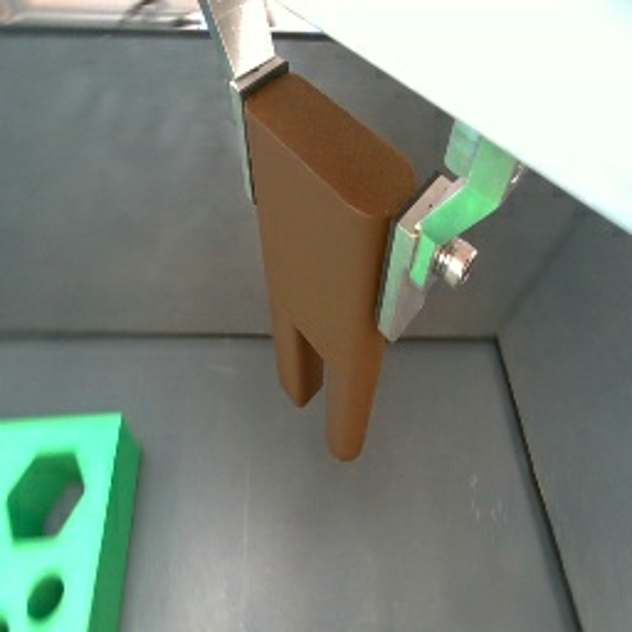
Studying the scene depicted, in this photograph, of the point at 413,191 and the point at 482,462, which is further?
the point at 482,462

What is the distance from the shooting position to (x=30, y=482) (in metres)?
0.285

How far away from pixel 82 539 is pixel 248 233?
227 mm

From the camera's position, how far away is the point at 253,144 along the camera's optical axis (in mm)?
133

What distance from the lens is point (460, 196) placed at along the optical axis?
9.4 cm

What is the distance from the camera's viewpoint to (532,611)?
0.956ft

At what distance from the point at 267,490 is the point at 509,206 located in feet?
0.995

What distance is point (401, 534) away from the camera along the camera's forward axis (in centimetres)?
31.3

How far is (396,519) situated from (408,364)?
117 mm

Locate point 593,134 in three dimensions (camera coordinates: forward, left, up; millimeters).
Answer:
(61, -46, 22)

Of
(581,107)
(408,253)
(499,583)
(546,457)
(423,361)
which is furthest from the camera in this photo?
(423,361)

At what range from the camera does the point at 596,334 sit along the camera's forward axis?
0.332 meters

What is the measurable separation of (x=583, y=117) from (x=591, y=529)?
12.74 inches

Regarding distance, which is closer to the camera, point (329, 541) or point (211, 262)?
point (329, 541)

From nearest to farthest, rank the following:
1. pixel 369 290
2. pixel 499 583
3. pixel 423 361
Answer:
pixel 369 290, pixel 499 583, pixel 423 361

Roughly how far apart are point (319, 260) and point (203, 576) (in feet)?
0.804

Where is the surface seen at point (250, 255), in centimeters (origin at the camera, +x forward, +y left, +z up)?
(37.4, 5.6, 4.4)

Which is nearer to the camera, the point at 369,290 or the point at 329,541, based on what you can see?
the point at 369,290

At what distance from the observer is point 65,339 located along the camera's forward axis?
1.265 feet

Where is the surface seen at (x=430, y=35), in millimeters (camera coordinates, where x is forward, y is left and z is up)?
(74, -24, 41)

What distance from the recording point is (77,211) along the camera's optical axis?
1.186 feet

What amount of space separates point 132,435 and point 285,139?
269 mm

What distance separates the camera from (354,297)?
12.8 centimetres
